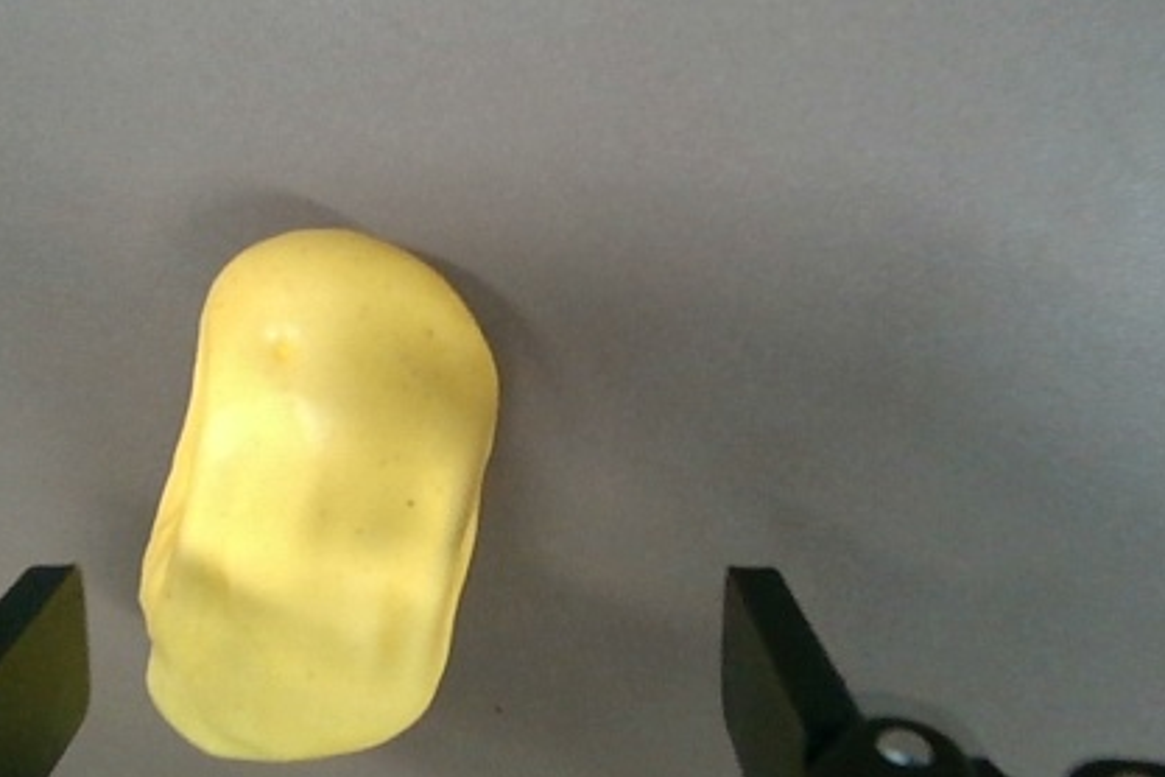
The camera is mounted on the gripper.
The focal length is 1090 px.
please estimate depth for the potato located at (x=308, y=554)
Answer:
approximately 16.1 centimetres
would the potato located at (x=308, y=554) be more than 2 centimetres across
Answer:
yep
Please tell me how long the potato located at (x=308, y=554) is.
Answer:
approximately 8.3 centimetres
